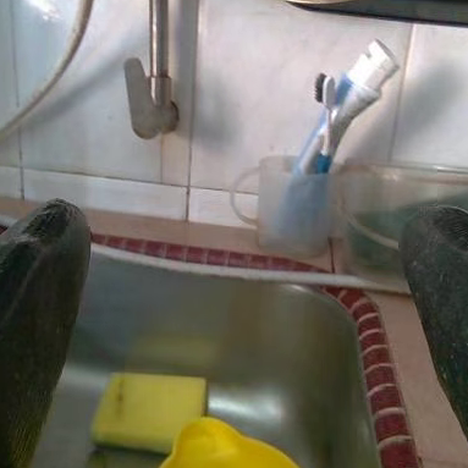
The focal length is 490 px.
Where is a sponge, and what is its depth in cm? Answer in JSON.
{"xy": [144, 408], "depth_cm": 42.2}
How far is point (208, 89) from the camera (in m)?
0.46
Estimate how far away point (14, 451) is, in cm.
6.5
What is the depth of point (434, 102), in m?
0.43
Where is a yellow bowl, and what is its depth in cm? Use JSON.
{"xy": [215, 462], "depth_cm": 34.3}
